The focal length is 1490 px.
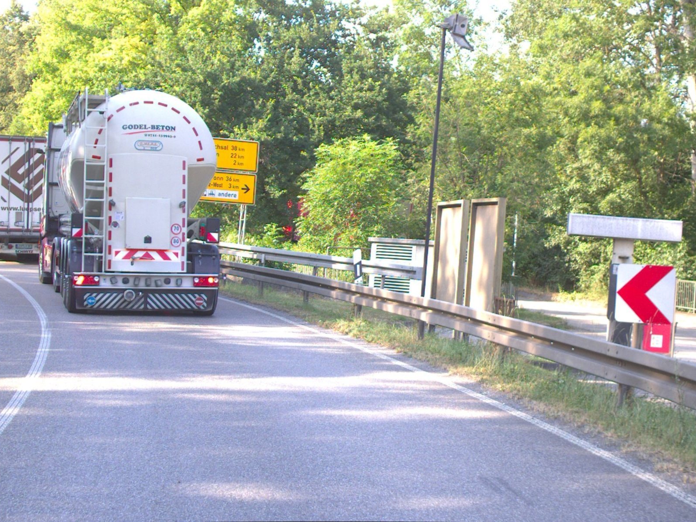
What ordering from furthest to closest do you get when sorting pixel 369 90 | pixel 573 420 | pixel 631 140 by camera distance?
1. pixel 369 90
2. pixel 631 140
3. pixel 573 420

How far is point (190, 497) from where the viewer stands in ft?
27.4

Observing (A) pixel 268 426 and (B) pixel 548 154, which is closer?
(A) pixel 268 426

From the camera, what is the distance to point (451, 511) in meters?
8.14

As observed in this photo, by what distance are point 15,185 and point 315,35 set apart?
15041mm

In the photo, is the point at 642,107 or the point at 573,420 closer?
the point at 573,420

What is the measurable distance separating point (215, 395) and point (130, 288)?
11215mm

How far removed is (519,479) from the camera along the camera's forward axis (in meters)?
9.25

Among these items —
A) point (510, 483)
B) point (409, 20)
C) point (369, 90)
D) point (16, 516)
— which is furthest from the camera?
point (409, 20)

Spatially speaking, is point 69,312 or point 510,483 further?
point 69,312

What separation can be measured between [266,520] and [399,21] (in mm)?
51574

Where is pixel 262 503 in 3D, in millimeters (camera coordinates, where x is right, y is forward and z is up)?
(-474, 8206, -1328)

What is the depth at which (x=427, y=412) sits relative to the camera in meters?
12.6

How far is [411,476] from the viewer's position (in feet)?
30.7

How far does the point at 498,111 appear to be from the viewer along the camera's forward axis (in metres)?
39.0

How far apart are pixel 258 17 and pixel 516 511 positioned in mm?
49235

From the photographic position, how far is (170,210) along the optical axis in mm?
24407

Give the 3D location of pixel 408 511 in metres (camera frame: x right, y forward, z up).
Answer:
(0.33, 8.04, -1.34)

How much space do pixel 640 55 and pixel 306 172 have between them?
1247 centimetres

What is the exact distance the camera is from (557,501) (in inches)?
336

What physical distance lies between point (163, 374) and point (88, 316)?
8.67m

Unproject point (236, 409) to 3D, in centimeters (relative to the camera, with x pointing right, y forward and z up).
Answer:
(-92, 1229, -121)

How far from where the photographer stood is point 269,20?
59839mm
